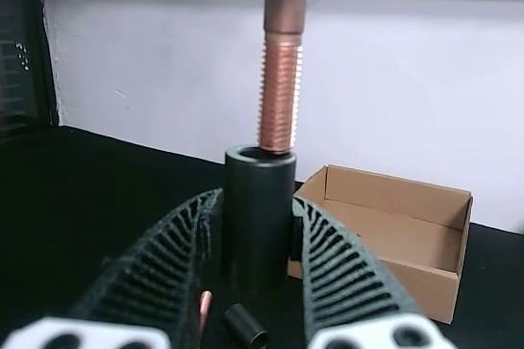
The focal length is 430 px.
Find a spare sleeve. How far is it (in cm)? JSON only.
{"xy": [247, 327], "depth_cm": 30.0}
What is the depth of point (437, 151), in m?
0.461
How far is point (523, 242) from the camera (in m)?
0.429
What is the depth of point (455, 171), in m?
0.458
